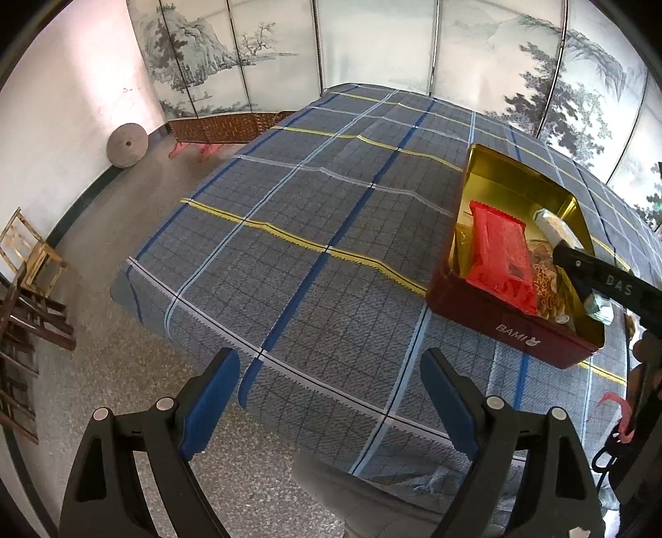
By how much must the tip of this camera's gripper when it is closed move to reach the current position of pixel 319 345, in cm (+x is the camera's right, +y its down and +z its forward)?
(-0.8, 1.2, 5.3)

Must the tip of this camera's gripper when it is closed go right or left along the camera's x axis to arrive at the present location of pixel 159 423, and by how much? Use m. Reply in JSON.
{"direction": "left", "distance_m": 0.051}

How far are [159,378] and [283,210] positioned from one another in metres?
0.915

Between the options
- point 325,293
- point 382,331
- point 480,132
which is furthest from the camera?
point 480,132

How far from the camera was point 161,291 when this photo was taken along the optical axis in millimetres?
217

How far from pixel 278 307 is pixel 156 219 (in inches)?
60.48

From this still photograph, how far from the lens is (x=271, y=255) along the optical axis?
0.234 meters

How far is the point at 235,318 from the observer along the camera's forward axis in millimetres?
201

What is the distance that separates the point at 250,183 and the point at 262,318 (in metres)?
0.192

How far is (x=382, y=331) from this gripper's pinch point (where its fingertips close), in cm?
6.9

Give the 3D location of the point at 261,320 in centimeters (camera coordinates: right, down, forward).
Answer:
(-5.6, 3.1, 20.0)

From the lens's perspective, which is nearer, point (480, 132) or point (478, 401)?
point (478, 401)

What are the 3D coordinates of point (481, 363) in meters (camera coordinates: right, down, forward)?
(0.120, 0.065, 0.169)

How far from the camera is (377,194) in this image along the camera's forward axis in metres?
0.273

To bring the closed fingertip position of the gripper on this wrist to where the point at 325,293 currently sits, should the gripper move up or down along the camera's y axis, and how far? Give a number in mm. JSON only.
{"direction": "up", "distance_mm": 25}

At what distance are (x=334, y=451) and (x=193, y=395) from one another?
123 millimetres

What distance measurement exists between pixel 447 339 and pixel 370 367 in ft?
0.222

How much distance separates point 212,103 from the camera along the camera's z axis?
4.006 ft

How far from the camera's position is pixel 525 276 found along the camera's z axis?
0.470 ft

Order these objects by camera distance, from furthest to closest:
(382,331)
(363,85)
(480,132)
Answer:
1. (363,85)
2. (480,132)
3. (382,331)

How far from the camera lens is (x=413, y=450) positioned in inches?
5.26

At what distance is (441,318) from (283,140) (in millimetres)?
346

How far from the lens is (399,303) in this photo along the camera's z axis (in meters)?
0.199

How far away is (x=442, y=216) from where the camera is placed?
24.9 cm

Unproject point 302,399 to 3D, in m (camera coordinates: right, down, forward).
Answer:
(-0.019, 0.082, 0.163)

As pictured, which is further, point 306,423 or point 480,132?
point 480,132

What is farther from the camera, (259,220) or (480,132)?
(480,132)
